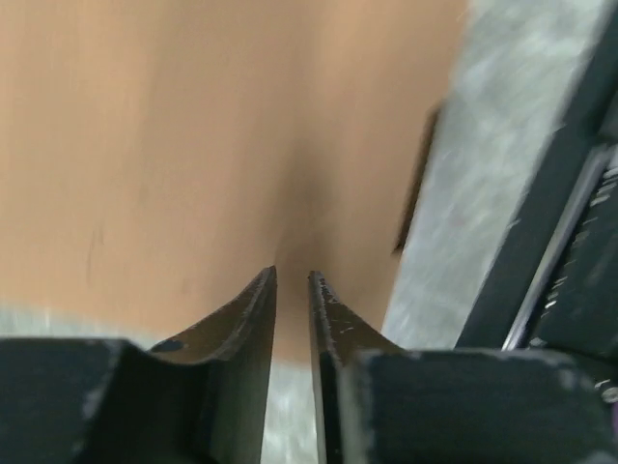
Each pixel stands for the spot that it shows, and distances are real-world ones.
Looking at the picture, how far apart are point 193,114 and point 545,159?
0.186 metres

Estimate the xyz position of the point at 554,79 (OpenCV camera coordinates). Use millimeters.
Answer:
(130, -81, 197)

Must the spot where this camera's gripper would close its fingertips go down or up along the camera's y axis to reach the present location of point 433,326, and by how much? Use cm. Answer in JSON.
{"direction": "down", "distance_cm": 3.8}

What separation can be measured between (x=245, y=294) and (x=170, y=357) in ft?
0.156

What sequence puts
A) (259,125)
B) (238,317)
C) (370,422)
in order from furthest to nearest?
1. (259,125)
2. (238,317)
3. (370,422)

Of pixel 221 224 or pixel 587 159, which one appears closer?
pixel 221 224

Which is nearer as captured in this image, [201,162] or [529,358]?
[529,358]

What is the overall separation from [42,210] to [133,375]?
15.1 centimetres

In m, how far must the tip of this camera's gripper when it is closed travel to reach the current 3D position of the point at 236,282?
0.025

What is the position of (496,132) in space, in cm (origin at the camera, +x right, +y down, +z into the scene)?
(10.3, -5.5, 20.4)

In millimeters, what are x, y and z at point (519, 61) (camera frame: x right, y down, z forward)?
(110, -90, 195)

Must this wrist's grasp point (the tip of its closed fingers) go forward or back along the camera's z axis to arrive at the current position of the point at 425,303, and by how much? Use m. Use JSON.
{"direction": "forward", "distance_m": 0.077}

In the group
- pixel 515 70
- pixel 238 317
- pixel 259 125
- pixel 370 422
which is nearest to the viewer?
pixel 370 422

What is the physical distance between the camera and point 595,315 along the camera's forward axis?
223 millimetres

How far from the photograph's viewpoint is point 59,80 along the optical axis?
14.1 cm

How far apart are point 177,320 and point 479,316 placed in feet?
0.573

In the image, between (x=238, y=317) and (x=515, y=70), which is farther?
(x=515, y=70)

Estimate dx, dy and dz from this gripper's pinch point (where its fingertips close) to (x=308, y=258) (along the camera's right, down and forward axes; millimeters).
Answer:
(6, -8, 6)

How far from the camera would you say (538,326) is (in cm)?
22.8

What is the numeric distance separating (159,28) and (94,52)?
0.087ft

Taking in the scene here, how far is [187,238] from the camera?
0.153 meters

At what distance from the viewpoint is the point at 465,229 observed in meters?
0.216

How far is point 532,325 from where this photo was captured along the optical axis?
0.229m

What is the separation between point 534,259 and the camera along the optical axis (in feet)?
0.722

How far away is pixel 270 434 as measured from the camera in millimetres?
250

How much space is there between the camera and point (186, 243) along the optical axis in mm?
153

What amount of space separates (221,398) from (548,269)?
0.227m
